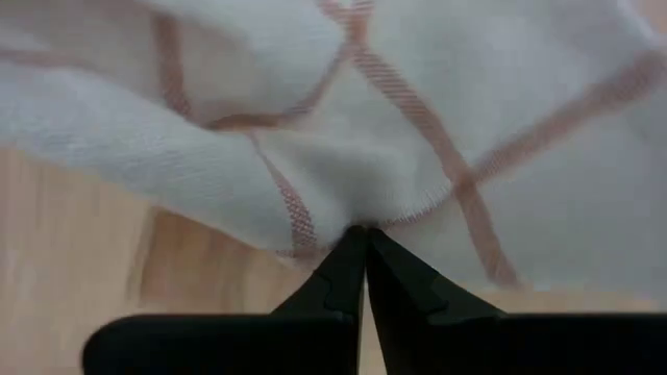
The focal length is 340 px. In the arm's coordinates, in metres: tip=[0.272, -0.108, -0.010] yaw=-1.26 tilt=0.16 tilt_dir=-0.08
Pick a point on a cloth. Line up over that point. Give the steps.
Cloth: pixel (354, 185)
Where the gripper would land: (366, 246)
Error right in the picture ~ -0.005 m
Error up in the picture ~ 0.021 m
Picture right, in the arm's axes = (cos(yaw), sin(yaw)) = (cos(-1.26), sin(-1.26)) = (0.306, -0.952)
Picture up, in the arm's axes = (-sin(yaw), cos(yaw)) = (0.952, 0.306)
Move = error right * picture right + error up * picture up = -0.005 * (0.306, -0.952) + 0.021 * (0.952, 0.306) = (0.018, 0.011) m
New position = tip + move = (0.272, -0.108) + (0.018, 0.011) = (0.290, -0.097) m
Distance to move = sqrt(0.018**2 + 0.011**2) = 0.021 m
Lined up before moving (within 0.02 m)? 0.021 >= 0.02, so no
